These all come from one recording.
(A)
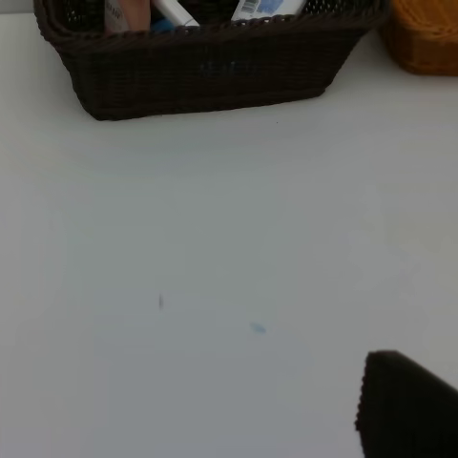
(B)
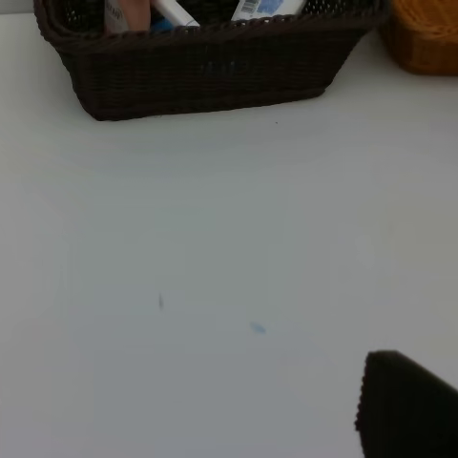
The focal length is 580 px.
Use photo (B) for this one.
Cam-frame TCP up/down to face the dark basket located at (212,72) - up
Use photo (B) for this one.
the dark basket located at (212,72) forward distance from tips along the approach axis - 379 millimetres
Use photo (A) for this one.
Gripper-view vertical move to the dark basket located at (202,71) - up
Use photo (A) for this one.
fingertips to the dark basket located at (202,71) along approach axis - 376 millimetres
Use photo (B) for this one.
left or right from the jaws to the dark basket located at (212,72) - right
